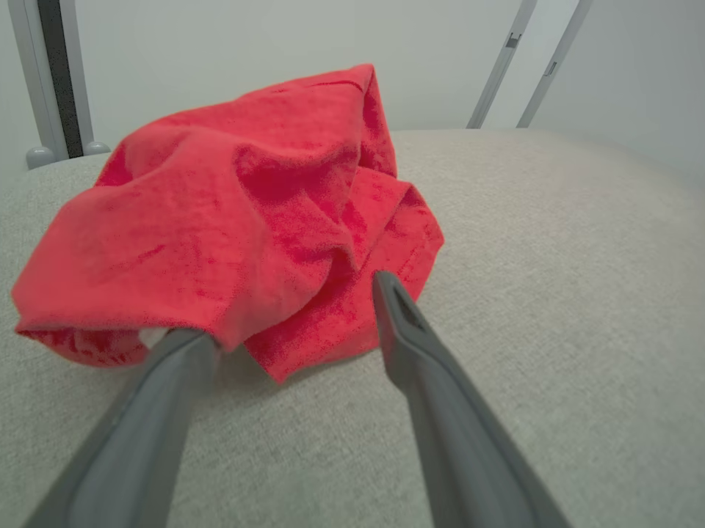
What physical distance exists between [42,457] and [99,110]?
57.6cm

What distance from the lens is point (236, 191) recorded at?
0.105 m

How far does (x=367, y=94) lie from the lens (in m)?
0.160

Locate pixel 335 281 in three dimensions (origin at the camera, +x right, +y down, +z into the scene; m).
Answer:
(-0.008, 0.008, 0.161)

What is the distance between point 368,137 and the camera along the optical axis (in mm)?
171

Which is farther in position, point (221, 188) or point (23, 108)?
point (23, 108)

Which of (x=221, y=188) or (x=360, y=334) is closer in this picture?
(x=221, y=188)

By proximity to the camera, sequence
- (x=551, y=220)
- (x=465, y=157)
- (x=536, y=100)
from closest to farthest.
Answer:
1. (x=551, y=220)
2. (x=465, y=157)
3. (x=536, y=100)

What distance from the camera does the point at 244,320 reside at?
0.100 m

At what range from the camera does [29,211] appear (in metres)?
0.223

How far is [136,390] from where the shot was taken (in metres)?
0.064

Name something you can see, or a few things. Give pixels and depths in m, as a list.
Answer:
- seat (571, 307): 0.251 m

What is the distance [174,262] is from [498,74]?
1.248 meters

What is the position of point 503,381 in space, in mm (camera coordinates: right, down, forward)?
(74, 59, 189)

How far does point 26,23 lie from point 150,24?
0.160 metres

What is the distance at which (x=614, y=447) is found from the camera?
0.178 meters

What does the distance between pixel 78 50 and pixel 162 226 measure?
1.853ft

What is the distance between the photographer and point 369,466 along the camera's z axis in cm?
14.2
